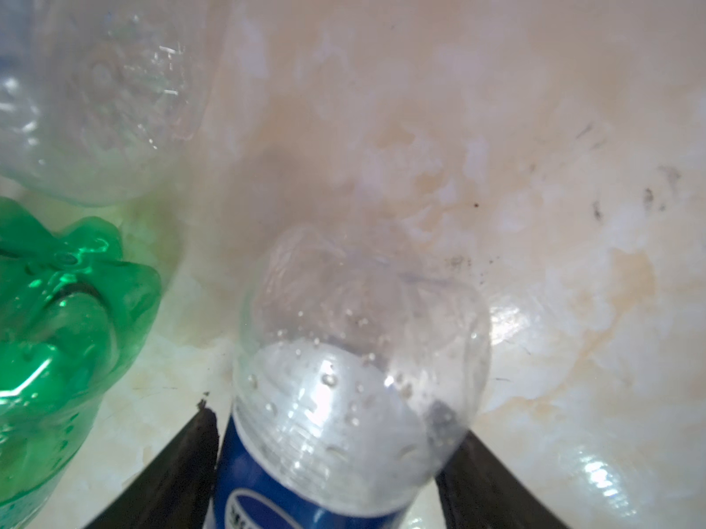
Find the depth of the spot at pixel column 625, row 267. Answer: 4.4 in
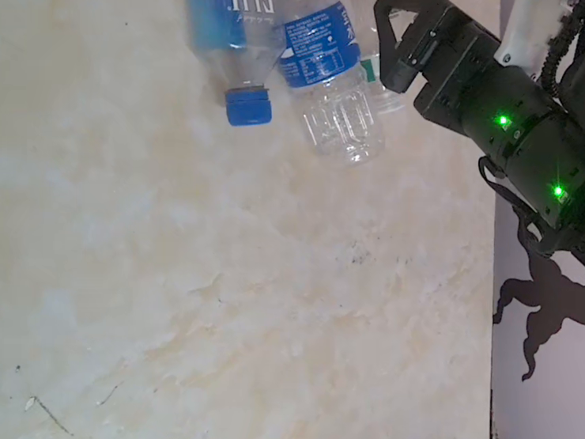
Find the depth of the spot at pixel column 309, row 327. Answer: 19.2 in
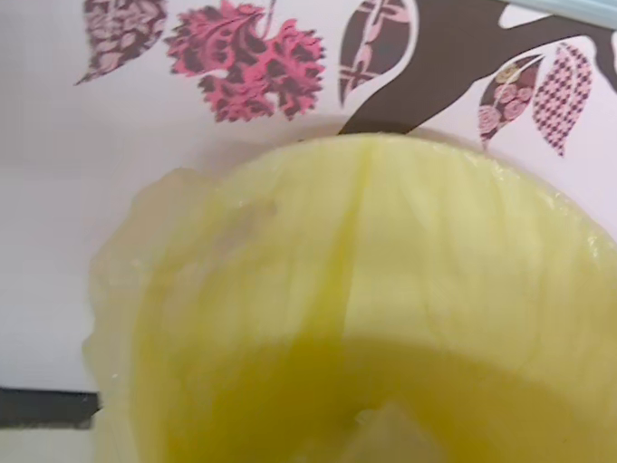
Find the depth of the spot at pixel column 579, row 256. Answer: 13.4 in
